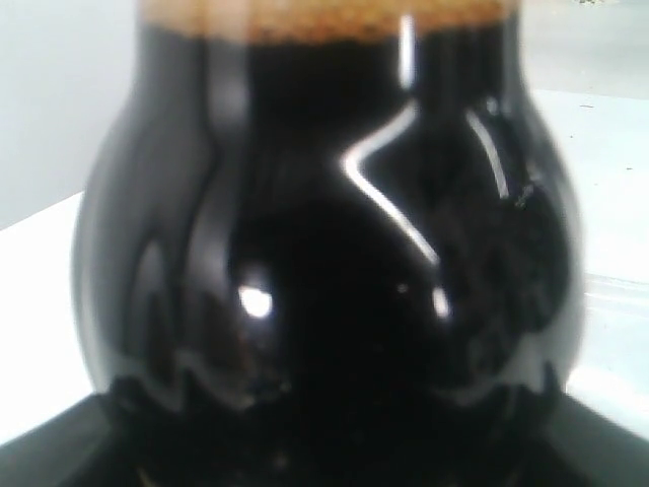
Depth estimate for the spot at pixel column 14, row 402, please.
The camera is 23.6 cm from the spot at pixel column 14, row 402.
Give me the range from the camera to the spot at pixel column 57, row 370.
About 25.3 cm from the camera.
Please determine how far apart the spot at pixel column 86, row 375 and the spot at pixel column 627, row 310 are.
Close to 28.9 cm.
What's the range from the camera to the spot at pixel column 31, row 164?
It's 42.0 cm away.
